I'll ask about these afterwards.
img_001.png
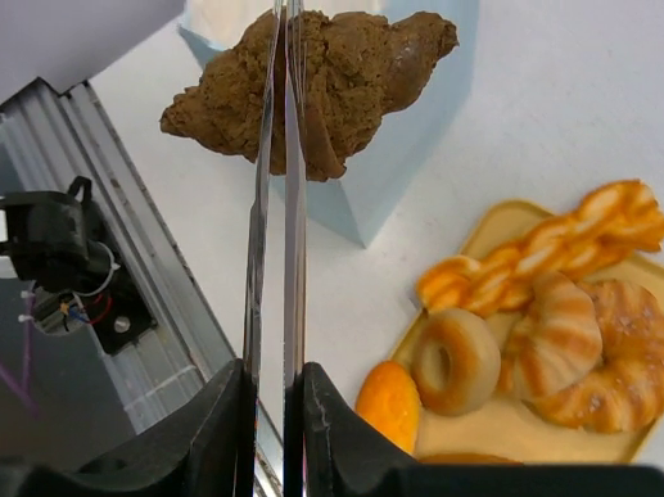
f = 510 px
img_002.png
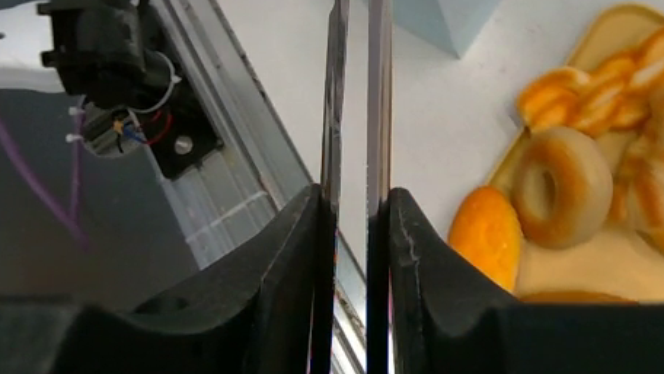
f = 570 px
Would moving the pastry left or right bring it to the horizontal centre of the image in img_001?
left

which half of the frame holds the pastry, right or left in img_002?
right

